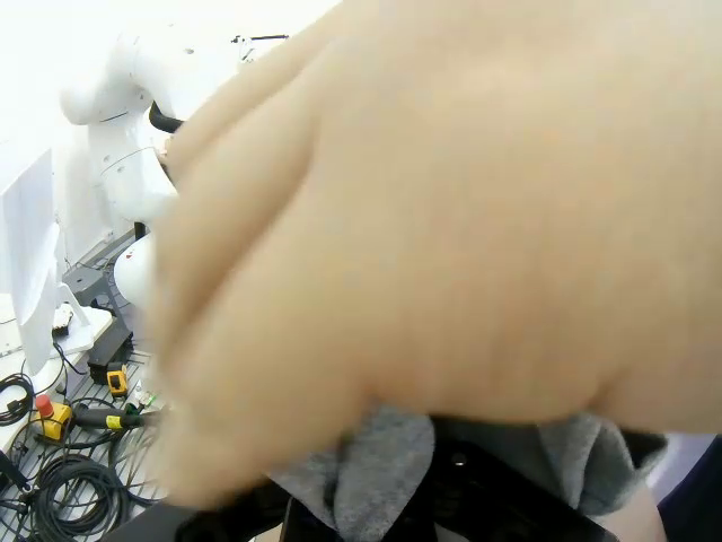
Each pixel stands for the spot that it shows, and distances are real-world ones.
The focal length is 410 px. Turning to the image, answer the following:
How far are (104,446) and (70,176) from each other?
267.6 cm

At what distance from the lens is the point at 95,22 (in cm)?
208.5

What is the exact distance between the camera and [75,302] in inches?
34.21

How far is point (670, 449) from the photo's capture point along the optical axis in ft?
4.99

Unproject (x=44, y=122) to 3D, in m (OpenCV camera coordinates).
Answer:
(-2.136, -1.073, 2.000)

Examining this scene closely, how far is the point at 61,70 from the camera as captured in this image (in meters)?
1.98

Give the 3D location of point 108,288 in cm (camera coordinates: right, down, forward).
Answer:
(-140.9, 3.8, 197.9)

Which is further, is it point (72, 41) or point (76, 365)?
point (72, 41)

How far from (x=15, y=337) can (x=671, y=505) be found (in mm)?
1504

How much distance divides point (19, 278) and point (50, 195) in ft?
1.50

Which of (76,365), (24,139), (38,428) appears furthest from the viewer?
(24,139)

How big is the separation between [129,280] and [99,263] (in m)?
2.80

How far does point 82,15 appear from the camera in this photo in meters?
1.96

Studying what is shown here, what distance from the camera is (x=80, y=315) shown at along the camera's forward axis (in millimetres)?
887

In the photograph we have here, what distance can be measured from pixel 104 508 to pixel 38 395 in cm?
33.1

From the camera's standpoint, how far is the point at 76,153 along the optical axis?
2.42 metres

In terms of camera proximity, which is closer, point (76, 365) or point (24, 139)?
point (76, 365)

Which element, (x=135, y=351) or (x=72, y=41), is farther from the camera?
(x=72, y=41)

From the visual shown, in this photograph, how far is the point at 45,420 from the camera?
630 mm

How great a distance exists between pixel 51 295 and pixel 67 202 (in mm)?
2366

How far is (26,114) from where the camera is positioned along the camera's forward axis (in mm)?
1812

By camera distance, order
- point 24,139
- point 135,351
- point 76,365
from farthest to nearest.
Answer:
point 24,139
point 135,351
point 76,365

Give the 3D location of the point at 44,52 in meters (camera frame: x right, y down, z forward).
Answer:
(-2.099, -1.517, 1.782)
